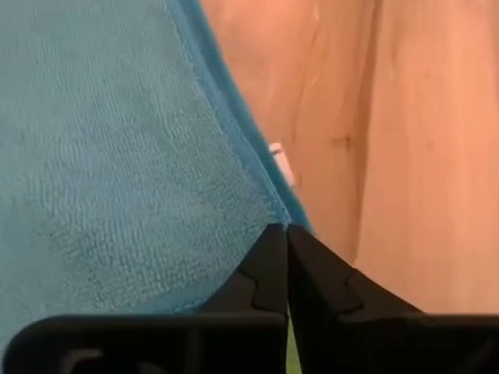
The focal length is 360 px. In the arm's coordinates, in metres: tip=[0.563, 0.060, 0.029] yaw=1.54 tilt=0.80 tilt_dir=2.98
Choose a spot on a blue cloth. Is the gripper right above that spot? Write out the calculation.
Blue cloth: at (97, 190)
Spot straight below the gripper: (274, 258)
Gap right in the picture: about -0.067 m
Gap up in the picture: about 0.021 m
Picture right, in the arm's axes = (cos(yaw), sin(yaw)) = (cos(1.54), sin(1.54)) = (0.031, 1.000)
Picture up, in the arm's axes = (-sin(yaw), cos(yaw)) = (-1.000, 0.031)
Move = gap right * picture right + gap up * picture up = -0.067 * (0.031, 1.000) + 0.021 * (-1.000, 0.031) = (-0.023, -0.066) m
New position = tip + move = (0.563, 0.060) + (-0.023, -0.066) = (0.540, -0.006) m
Distance to move = sqrt((-0.023)^2 + (-0.066)^2) = 0.070 m
Lined up (within 0.02 m)? 0.070 >= 0.02, so no
